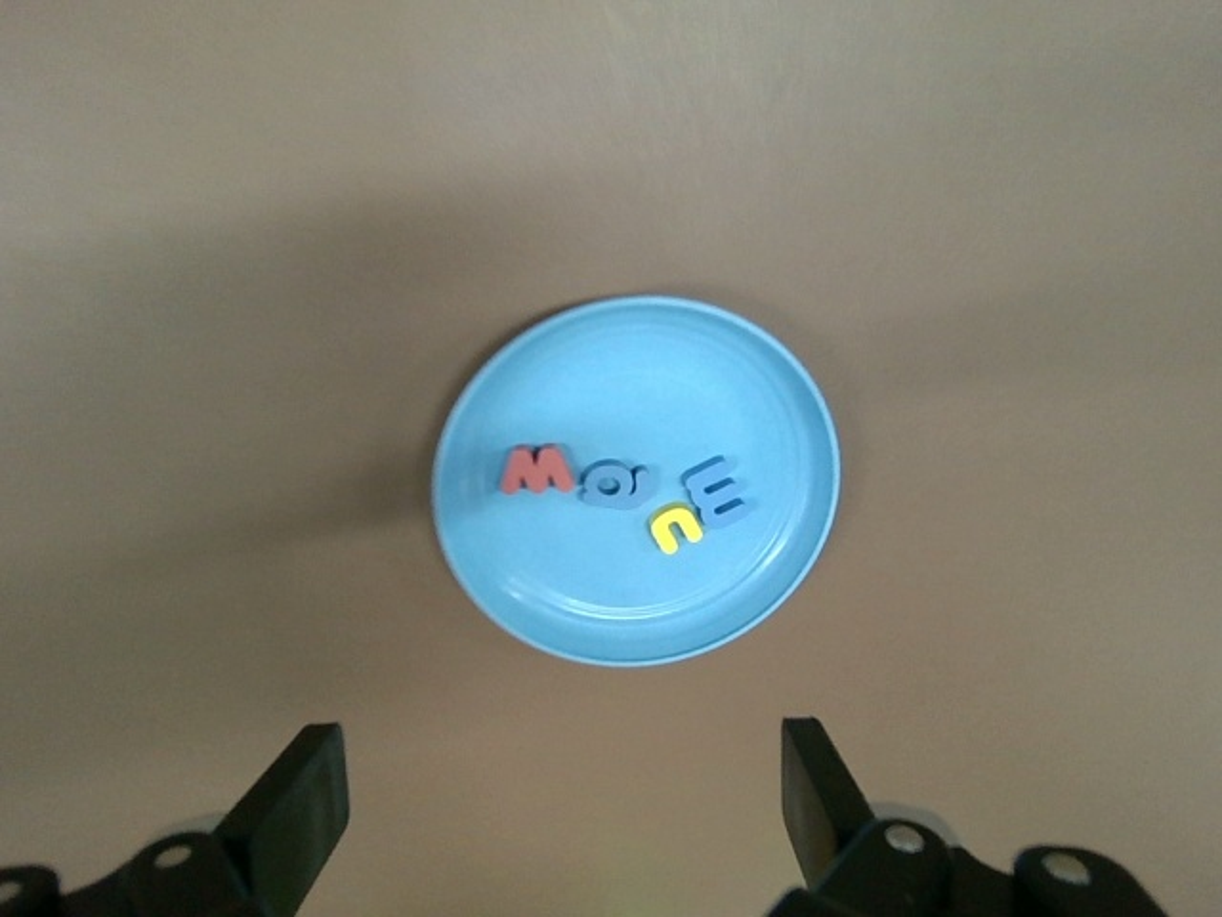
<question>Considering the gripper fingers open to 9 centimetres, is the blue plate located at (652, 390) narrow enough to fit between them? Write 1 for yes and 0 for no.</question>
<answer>0</answer>
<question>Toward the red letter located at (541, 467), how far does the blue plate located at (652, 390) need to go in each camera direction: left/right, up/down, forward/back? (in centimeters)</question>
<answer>5.3 centimetres left, 3.6 centimetres down, 0.4 centimetres forward</answer>
